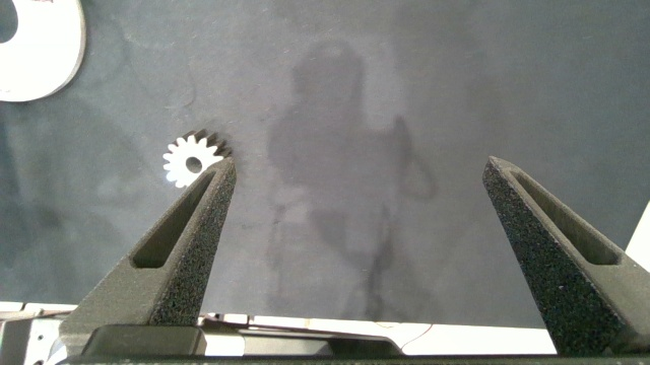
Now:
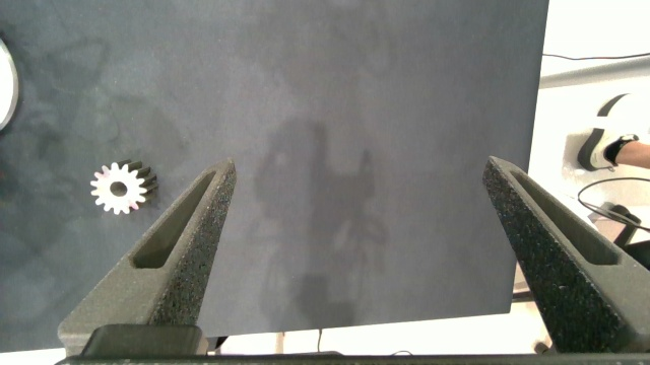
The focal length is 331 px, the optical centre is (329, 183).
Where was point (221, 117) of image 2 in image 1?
[312, 89]
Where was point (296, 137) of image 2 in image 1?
[394, 121]
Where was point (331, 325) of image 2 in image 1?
[396, 321]
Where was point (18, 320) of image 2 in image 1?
[89, 278]
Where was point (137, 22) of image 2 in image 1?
out of view
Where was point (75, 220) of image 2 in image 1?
[143, 188]
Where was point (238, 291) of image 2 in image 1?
[305, 277]
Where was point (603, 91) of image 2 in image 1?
out of view
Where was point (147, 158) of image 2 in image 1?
[223, 129]
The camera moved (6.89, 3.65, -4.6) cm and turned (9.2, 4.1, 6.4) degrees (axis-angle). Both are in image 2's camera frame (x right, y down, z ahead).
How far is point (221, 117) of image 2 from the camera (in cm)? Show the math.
Match in image 1: (312, 89)
Lens distortion: small
Without the rotation = (312, 89) rotated by (-9.2, -4.1, -6.4) degrees = (282, 148)
Parallax in x = 282 - 221 = 61 px
Pixels from centre = 282 - 329 = -47 px
Depth = (focal length × move right - pixels from centre × move ahead) / parallax = (331 × 6.89 - (-47) × (-4.6)) / 61 = (2280.59 - 216.2) / 61 = 2064.39 / 61 = 33.8 cm
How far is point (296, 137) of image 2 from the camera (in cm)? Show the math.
Match in image 1: (394, 121)
Lens distortion: small
Without the rotation = (394, 121) rotated by (-9.2, -4.1, -6.4) degrees = (365, 170)
Parallax in x = 365 - 296 = 69 px
Pixels from centre = 365 - 329 = 36 px
Depth = (focal length × move right - pixels from centre × move ahead) / parallax = (331 × 6.89 - 36 × (-4.6)) / 69 = (2280.59 - (-165.6)) / 69 = 2446.19 / 69 = 35.5 cm
